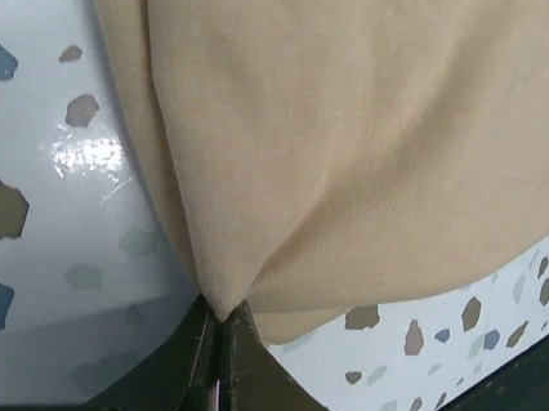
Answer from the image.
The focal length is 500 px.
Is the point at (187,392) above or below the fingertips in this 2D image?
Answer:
below
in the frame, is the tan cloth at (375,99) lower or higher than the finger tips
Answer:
higher
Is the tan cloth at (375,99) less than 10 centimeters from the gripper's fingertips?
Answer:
yes
